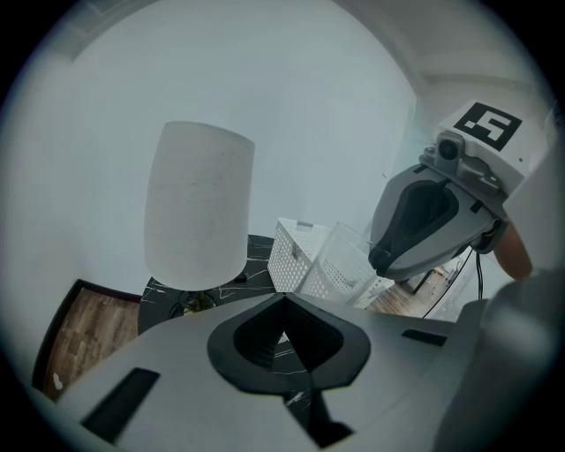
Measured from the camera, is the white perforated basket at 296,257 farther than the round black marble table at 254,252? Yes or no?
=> no
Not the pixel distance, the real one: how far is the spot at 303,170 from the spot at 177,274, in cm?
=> They're about 71.0 centimetres apart.
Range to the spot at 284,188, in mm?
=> 698 millimetres from the camera.
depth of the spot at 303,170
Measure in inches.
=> That's 27.1 inches.
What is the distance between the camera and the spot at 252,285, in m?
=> About 0.424 metres.
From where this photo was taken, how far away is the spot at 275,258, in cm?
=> 45.4 centimetres.
